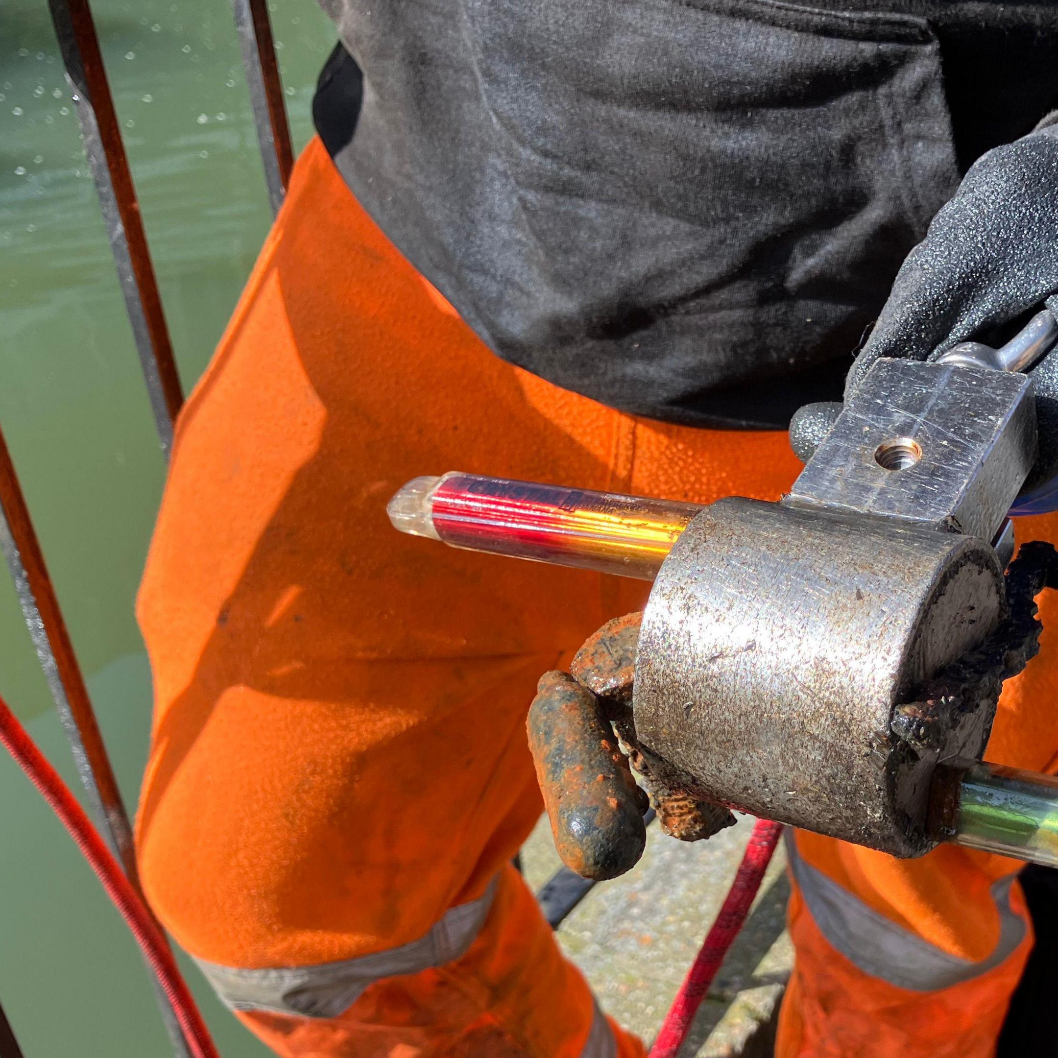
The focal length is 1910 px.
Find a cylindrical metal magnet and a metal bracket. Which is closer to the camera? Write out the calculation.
Cylindrical metal magnet: at (806, 661), depth ≈ 46.7 cm
Metal bracket: at (925, 448), depth ≈ 51.5 cm
Compare the depths: 46.7 < 51.5
Answer: cylindrical metal magnet
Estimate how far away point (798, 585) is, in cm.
47.2
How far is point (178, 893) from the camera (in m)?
0.832
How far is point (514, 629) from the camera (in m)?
0.830
